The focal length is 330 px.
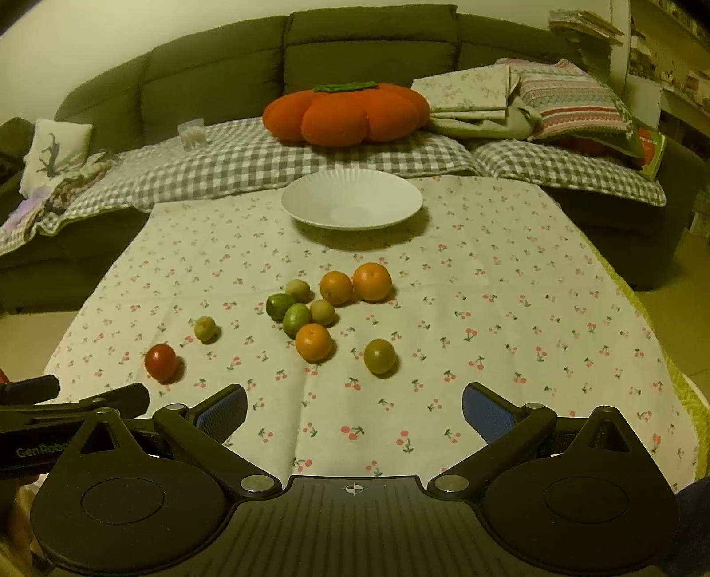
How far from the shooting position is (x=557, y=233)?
0.44 meters

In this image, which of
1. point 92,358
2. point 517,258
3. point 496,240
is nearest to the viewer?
point 92,358

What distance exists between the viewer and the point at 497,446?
69 mm

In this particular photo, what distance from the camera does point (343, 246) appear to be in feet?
1.44

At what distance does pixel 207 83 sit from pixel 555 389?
4.184 feet

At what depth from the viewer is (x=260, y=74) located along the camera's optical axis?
2.898 feet

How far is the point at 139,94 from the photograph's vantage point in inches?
34.49

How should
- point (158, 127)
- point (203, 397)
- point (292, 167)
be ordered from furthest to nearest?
point (158, 127) > point (292, 167) > point (203, 397)

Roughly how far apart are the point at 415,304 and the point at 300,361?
13.5cm

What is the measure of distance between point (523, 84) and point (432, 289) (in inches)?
27.77

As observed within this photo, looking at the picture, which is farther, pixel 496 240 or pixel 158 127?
pixel 158 127

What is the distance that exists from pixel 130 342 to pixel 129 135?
1102 millimetres

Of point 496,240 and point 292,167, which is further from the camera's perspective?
point 292,167

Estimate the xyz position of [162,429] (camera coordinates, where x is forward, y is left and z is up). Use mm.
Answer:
(73, 52, -33)

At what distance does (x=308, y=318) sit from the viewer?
0.32 meters

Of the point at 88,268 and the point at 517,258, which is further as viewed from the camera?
the point at 88,268

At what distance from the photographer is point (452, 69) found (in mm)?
855

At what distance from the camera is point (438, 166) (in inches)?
22.78

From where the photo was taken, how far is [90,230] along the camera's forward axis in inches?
24.59

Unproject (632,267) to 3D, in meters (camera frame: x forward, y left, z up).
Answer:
(0.717, -0.810, 0.114)

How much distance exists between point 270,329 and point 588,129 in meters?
0.82

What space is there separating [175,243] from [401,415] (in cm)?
45.4

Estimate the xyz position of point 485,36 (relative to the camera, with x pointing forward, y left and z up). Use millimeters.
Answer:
(795, -448, 939)
